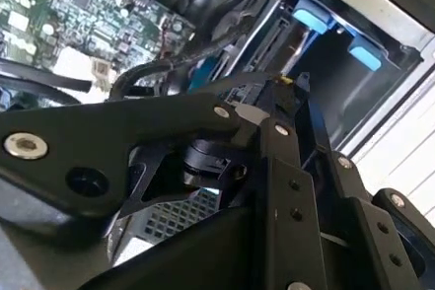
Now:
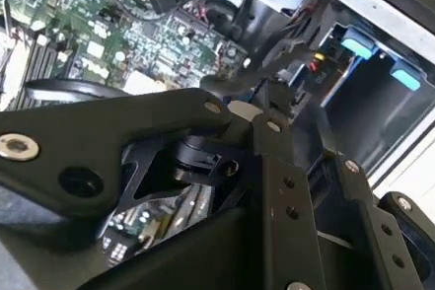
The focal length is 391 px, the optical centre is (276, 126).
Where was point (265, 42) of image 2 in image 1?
[212, 15]
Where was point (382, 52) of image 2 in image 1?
[339, 27]
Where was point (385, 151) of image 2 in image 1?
[344, 136]
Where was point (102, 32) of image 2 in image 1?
[24, 0]
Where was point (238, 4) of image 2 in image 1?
out of view
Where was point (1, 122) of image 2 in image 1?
on the gripper
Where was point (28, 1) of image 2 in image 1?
out of view
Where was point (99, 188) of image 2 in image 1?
on the gripper
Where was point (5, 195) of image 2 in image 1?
on the gripper
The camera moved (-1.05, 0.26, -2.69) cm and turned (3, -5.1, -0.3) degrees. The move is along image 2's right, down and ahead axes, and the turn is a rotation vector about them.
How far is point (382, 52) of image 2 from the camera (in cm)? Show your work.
In image 1: (339, 27)
Lens distortion: small
Without the rotation = (339, 27) rotated by (-3, 5.1, 0.3) degrees = (375, 47)
Shift in x = 375 − 382 = -7 px, too small to triangulate
Estimated depth ≈ 23.2 cm
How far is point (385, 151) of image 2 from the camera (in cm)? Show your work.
In image 1: (344, 136)
Lens distortion: small
Without the rotation = (344, 136) rotated by (-3, 5.1, 0.3) degrees = (381, 157)
Shift in y = 157 − 151 = 6 px, too small to triangulate
Estimated depth ≈ 23.7 cm
